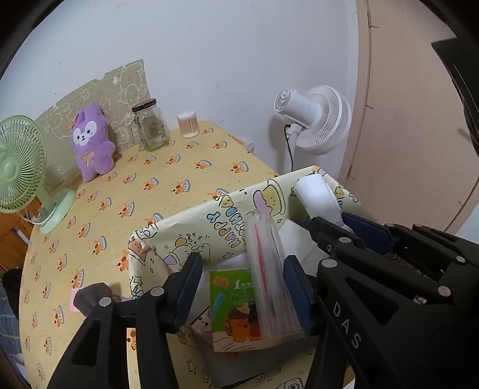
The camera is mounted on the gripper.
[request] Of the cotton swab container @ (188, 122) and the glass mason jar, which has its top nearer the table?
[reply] Of the cotton swab container @ (188, 122) and the glass mason jar, the cotton swab container is less tall.
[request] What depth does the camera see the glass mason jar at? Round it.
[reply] The distance between the camera and the glass mason jar comes out to 43cm.
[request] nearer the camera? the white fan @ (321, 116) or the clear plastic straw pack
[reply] Comparing how far the white fan @ (321, 116) and the clear plastic straw pack are from the camera, the nearer is the clear plastic straw pack.
